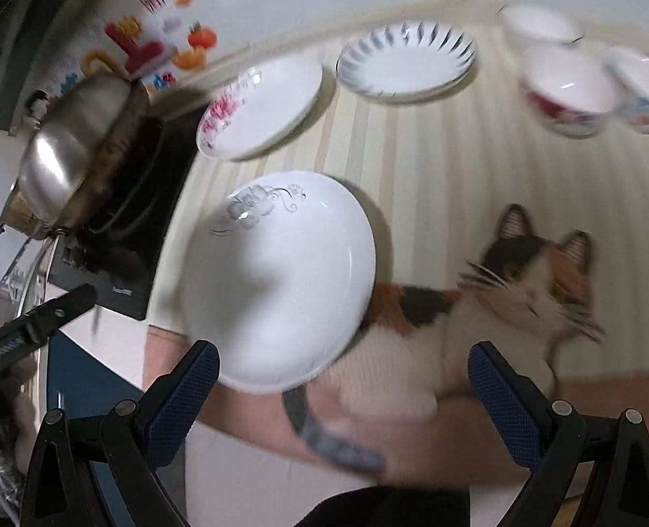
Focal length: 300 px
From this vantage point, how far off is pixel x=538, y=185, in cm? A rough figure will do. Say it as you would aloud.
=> twenty-one centimetres
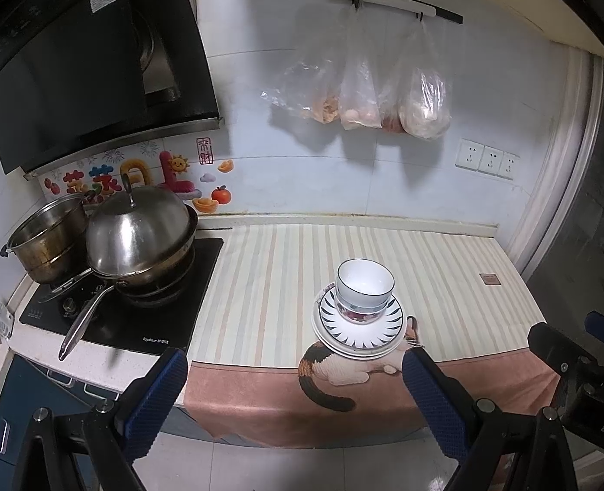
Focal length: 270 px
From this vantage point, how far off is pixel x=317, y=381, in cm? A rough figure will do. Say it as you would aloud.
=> forty-four centimetres
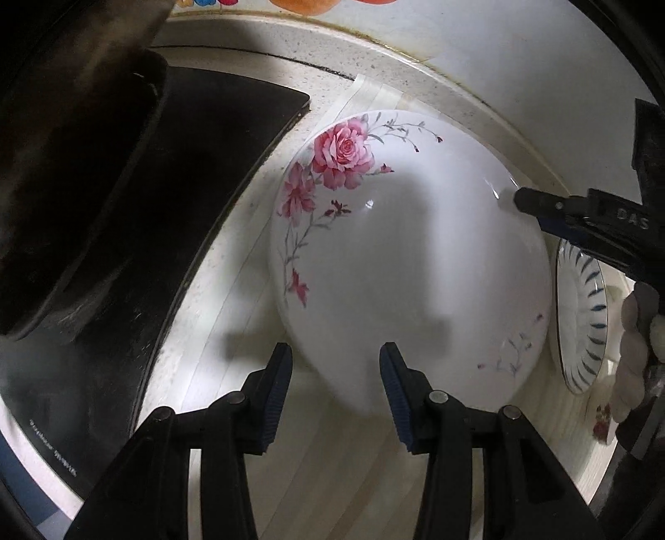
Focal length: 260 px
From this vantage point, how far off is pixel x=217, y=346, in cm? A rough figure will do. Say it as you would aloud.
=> fourteen centimetres
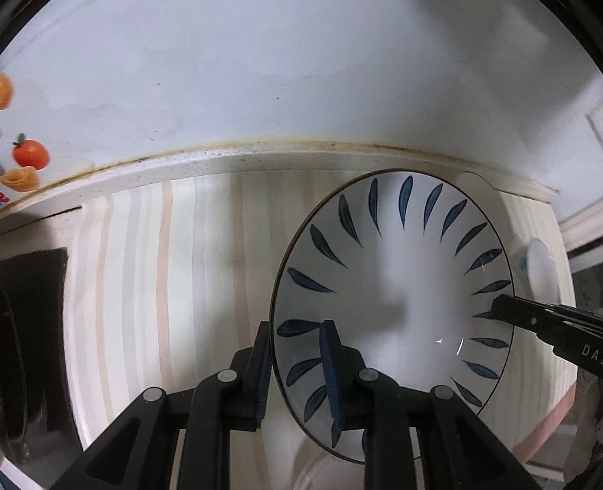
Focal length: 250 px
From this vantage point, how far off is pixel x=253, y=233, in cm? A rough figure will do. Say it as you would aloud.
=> twenty-four centimetres
